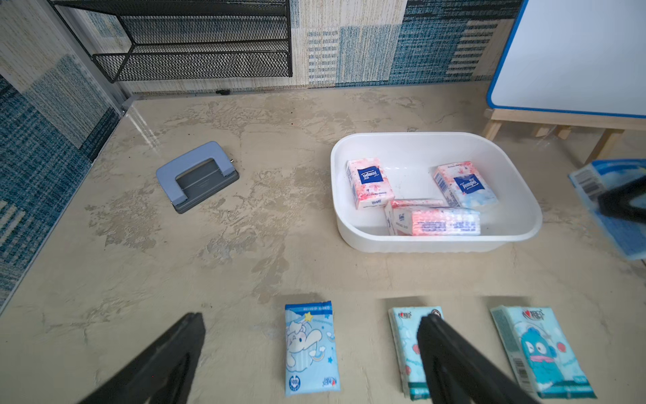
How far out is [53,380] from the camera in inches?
9.02

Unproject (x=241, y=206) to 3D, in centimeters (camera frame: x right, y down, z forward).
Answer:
(-10.7, 1.6, 34.2)

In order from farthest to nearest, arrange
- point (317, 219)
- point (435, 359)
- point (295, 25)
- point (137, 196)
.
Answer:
point (295, 25)
point (137, 196)
point (317, 219)
point (435, 359)

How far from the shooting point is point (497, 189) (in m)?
0.316

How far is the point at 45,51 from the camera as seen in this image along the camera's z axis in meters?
0.390

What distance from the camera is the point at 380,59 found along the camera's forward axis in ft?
1.660

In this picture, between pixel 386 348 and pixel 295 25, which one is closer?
pixel 386 348

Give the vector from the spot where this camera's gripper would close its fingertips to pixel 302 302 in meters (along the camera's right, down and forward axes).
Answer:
(-0.012, 0.068, 0.173)

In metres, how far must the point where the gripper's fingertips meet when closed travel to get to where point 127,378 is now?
0.061

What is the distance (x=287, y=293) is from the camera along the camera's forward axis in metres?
0.274

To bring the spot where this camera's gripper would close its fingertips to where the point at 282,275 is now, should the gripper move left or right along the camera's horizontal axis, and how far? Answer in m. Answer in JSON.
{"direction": "left", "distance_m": 0.039}

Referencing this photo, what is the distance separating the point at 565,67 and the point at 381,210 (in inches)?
11.44

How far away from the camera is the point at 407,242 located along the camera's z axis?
24.4 centimetres

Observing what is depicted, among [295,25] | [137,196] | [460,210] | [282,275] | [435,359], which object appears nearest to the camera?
[435,359]

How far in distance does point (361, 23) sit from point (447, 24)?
180 mm

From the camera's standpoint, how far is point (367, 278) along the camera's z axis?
28.3 centimetres

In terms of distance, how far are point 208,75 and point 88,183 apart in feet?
0.851

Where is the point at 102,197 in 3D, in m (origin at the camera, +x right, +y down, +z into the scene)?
(-0.330, 0.004, 0.355)

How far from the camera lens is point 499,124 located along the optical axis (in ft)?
1.143

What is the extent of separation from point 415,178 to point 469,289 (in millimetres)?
162

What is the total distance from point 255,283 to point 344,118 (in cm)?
33.1

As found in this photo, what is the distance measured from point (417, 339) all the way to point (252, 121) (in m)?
0.439

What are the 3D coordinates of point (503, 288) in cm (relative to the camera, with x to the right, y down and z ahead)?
(23.2, 10.6, 27.4)

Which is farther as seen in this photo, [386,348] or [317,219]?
[317,219]

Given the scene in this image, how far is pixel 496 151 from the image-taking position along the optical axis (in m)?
0.318

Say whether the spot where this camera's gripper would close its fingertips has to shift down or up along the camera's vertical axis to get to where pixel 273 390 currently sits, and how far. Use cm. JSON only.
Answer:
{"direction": "down", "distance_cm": 12.9}

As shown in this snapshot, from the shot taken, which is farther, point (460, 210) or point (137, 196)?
point (137, 196)
